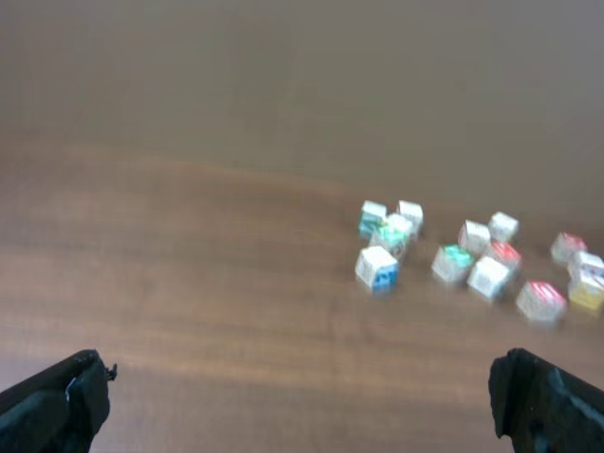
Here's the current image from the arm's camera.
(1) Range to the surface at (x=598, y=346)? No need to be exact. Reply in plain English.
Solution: Relative to the camera, the surface at (x=598, y=346) sits at a depth of 415 millimetres.
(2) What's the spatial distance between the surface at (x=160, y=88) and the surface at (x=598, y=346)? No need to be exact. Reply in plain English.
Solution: The 3D distance between the surface at (x=160, y=88) and the surface at (x=598, y=346) comes to 609 millimetres.
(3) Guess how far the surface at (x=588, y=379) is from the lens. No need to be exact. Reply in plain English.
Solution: The photo places the surface at (x=588, y=379) at a depth of 371 millimetres.
